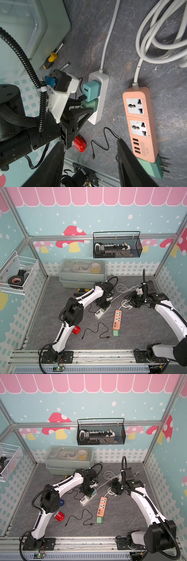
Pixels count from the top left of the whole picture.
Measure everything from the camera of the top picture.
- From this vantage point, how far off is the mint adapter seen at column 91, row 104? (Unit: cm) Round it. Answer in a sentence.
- From the viewpoint of this photo, the mint adapter seen at column 91, row 104 is 29 cm away.
